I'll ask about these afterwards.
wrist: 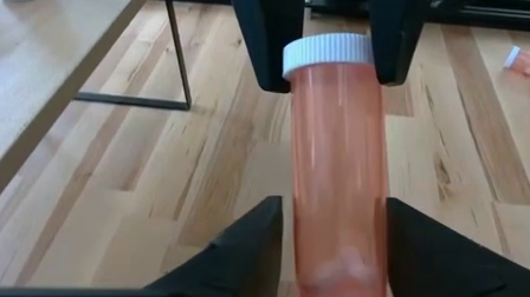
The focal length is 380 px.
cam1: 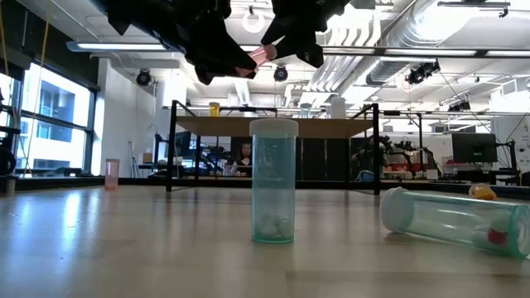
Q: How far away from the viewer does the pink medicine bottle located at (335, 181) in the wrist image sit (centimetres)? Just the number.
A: 9.2
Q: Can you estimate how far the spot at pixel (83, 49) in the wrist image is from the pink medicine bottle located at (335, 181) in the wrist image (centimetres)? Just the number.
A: 19.9
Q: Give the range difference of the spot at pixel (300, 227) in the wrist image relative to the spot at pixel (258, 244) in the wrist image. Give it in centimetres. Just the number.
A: 2.3
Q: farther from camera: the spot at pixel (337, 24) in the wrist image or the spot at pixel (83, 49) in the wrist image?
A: spot at pixel (337, 24) in the wrist image
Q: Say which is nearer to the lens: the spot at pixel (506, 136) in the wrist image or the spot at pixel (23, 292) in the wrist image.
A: spot at pixel (23, 292) in the wrist image
